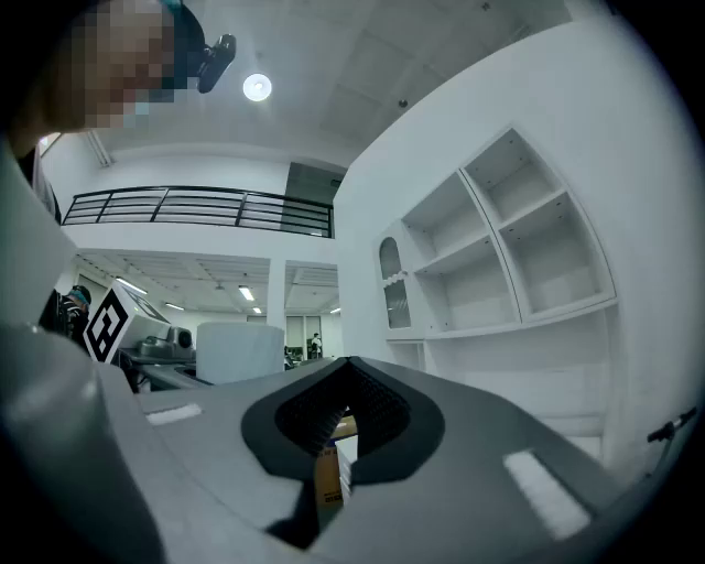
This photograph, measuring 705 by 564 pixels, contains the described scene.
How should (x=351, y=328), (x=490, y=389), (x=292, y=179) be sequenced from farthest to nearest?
(x=292, y=179) → (x=351, y=328) → (x=490, y=389)

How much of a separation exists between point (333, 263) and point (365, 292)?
100.4cm

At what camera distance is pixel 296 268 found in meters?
2.544

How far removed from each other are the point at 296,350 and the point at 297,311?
143.5 centimetres

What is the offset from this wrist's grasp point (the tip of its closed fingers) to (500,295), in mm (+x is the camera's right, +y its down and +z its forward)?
(658, 14, 483)

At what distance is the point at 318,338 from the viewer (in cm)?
559.1

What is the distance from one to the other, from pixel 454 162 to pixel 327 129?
334.7cm

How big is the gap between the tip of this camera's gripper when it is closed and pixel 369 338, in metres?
1.519

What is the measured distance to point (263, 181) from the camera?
107.97 inches

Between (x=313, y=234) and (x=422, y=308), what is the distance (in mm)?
2539

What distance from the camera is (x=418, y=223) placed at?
0.903 m

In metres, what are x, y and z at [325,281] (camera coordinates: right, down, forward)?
(-0.557, 0.017, 3.404)

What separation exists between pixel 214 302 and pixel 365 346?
4.946m

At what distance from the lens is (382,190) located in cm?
145.2

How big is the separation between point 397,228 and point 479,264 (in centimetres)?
47.0

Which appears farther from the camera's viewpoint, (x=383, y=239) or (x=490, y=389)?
(x=383, y=239)

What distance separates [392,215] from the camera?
130.8cm

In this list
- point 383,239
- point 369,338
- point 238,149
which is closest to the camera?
point 383,239

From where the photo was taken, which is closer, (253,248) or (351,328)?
(351,328)

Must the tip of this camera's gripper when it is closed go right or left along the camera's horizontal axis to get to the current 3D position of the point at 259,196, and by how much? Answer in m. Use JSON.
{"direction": "left", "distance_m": 1.646}

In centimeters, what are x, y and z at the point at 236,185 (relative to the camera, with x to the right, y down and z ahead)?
(-215.6, -176.6, 248.0)

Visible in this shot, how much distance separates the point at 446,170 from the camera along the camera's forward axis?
2.688 feet

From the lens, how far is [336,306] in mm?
5399

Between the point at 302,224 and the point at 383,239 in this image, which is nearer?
the point at 383,239

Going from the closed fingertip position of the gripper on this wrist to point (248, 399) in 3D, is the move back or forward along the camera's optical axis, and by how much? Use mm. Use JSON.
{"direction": "back", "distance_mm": 50}

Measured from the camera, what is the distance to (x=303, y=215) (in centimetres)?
286.5

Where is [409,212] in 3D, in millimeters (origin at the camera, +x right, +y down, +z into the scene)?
(299, -362, 818)
